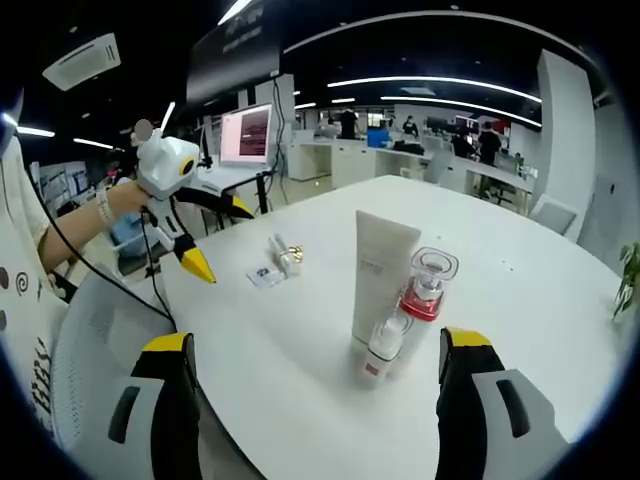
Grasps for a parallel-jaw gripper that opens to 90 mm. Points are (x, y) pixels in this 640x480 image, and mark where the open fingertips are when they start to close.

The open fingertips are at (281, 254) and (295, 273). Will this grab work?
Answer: No

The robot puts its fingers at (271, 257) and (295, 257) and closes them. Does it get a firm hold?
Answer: Yes

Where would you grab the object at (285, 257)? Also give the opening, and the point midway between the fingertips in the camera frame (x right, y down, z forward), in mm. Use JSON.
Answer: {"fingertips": [[268, 261], [296, 253]], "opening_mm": 66, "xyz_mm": [-72, 35, 447]}

